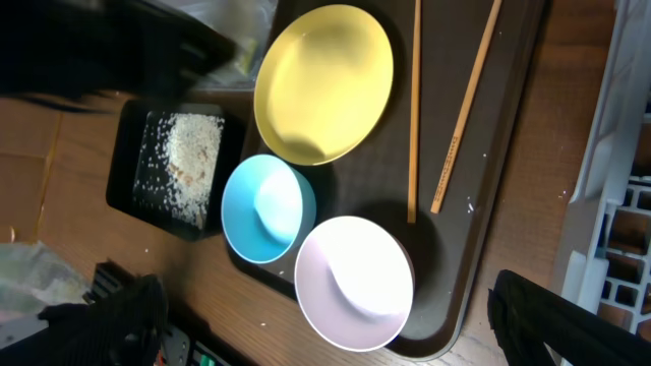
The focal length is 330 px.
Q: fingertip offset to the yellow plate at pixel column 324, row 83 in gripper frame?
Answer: right: 1 mm, up: 15 mm, forward: 326 mm
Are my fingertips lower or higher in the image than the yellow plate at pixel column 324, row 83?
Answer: lower
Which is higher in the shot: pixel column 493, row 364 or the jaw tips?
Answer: the jaw tips
